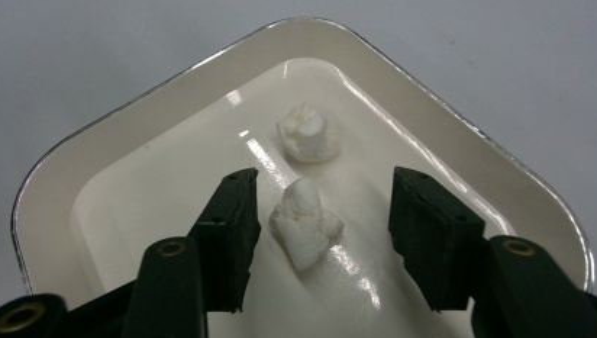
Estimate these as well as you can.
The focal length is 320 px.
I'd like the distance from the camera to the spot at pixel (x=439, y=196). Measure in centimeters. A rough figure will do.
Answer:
8 cm.
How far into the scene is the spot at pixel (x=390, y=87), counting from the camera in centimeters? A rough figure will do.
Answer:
13 cm, roughly.
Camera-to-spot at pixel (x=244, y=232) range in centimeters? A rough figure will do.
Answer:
I'd say 8 cm.
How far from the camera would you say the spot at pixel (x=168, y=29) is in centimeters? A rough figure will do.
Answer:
It's roughly 18 cm from the lens.
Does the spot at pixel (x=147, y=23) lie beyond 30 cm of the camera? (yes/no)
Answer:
no
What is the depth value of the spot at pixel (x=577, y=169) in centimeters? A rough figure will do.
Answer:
The camera is 12 cm from the spot at pixel (x=577, y=169).
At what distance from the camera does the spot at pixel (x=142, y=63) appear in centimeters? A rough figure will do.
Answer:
17 cm from the camera.
